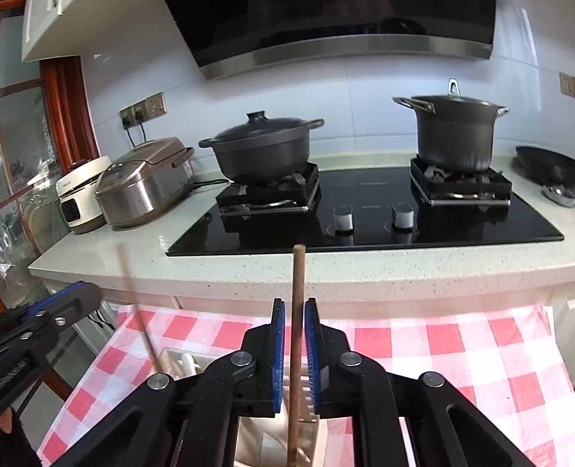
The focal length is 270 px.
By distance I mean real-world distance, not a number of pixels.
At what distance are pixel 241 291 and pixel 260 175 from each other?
0.884 feet

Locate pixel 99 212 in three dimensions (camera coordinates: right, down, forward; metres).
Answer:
(-0.675, -0.080, 0.781)

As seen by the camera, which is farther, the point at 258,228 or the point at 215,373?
the point at 258,228

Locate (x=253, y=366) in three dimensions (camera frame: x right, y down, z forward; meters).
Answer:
(-0.011, 0.042, 0.076)

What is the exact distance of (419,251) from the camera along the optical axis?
1.199ft

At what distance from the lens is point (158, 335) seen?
1.412 feet

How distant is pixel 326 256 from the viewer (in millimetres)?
403

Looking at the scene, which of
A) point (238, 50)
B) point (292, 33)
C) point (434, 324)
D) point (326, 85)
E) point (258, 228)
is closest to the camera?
point (434, 324)

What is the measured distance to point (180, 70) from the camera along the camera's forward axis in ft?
2.59

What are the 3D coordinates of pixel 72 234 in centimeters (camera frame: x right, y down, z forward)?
(-88.4, -0.5, 82.6)

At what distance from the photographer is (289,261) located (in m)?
0.41

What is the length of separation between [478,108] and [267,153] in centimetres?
44.1

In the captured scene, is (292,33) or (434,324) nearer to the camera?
(434,324)

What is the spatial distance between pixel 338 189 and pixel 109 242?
25.76 inches

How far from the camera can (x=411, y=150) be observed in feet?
2.57

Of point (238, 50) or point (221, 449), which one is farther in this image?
point (238, 50)

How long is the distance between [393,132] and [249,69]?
1.624 ft

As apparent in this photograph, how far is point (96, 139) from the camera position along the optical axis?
1002 mm

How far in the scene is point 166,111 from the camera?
881 millimetres

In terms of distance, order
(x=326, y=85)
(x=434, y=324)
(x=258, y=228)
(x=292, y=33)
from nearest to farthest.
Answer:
(x=434, y=324)
(x=258, y=228)
(x=292, y=33)
(x=326, y=85)

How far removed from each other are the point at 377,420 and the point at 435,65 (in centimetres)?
93.2

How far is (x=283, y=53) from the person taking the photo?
0.64 m

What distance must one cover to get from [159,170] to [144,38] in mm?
631
